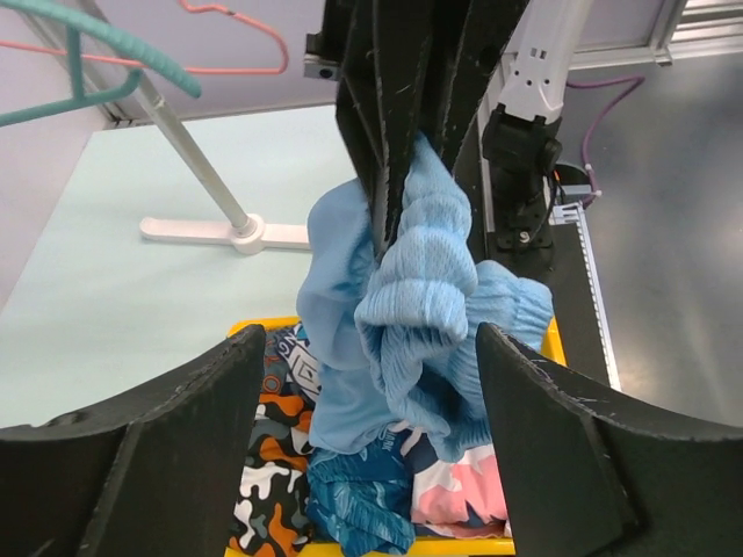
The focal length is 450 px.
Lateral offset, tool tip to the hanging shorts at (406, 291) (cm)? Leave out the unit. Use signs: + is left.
-1.2

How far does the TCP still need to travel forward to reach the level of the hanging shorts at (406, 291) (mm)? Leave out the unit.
11

